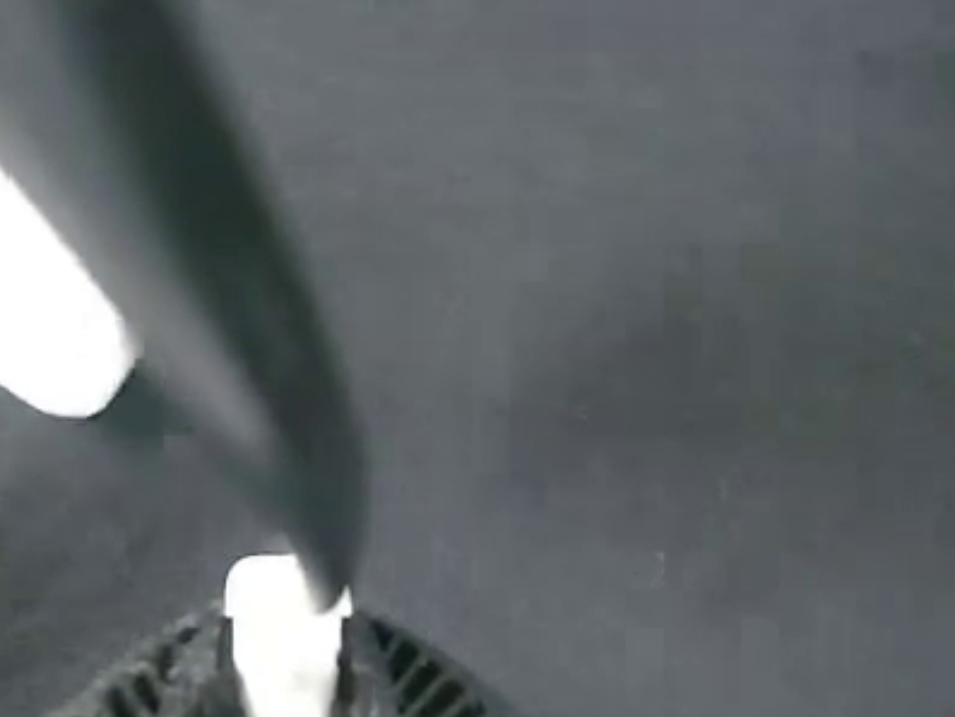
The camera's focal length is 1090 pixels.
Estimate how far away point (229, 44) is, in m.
0.198
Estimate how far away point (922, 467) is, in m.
0.201
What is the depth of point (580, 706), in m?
0.205
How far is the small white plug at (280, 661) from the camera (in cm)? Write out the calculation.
Physical span ≈ 1.2 cm
Edge pixels: (234, 661), (337, 661)
Span in pixels = 337 - 234 = 103 px
Distance from the camera = focal length × physical span / span in pixels = 1090 × 1.2 / 103 = 12.7 cm
